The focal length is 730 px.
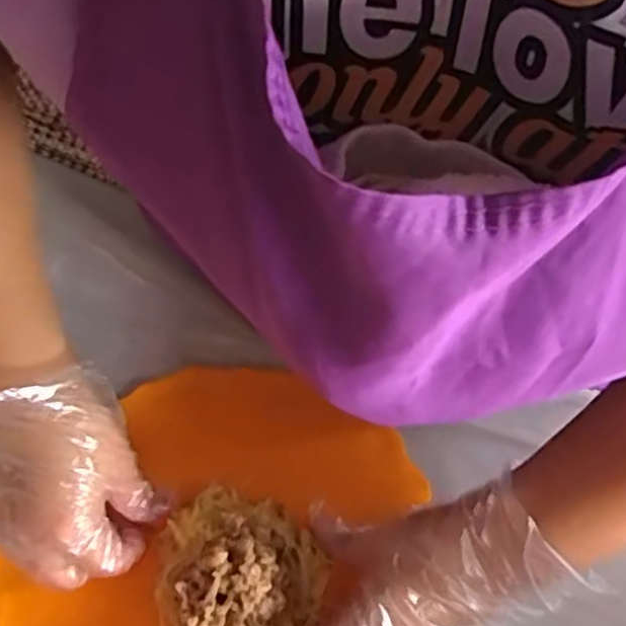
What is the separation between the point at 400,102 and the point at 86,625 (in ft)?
1.168

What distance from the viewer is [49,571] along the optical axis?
381 mm

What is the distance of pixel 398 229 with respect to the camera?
0.474 ft

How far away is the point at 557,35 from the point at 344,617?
0.304 metres

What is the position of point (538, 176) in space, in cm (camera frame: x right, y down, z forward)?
(6.0, -3.5, 19.5)

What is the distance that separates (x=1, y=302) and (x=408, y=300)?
0.271 metres

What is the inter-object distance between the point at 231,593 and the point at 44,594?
11.9cm

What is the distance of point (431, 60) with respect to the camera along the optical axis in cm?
18.9

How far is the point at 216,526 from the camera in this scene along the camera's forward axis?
410mm

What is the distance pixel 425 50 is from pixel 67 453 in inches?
10.71

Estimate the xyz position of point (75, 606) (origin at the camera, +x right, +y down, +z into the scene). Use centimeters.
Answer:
(-13.7, 17.2, 42.0)

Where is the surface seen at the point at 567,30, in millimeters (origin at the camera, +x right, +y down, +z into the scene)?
(56, -61, 162)

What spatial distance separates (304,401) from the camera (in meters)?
0.473

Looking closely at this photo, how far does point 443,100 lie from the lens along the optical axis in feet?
0.646

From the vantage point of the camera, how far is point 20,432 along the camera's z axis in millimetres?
361

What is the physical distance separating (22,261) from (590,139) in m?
0.287

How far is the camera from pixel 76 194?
48.4cm

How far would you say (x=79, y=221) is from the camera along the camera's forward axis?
48.2 cm
